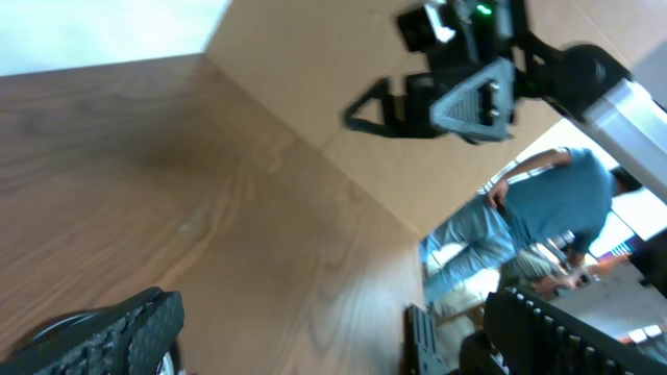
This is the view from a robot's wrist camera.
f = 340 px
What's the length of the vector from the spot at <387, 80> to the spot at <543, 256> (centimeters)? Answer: Around 217.9 centimeters.
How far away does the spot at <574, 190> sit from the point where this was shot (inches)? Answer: The spot at <574, 190> sits about 62.2 inches away.
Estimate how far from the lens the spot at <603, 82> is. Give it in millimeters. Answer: Depth: 318 millimeters.
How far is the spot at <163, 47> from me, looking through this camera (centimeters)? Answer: 72.3 centimeters, roughly.
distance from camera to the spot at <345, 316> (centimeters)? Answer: Its depth is about 56.2 centimeters.
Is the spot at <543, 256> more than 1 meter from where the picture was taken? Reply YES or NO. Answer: YES
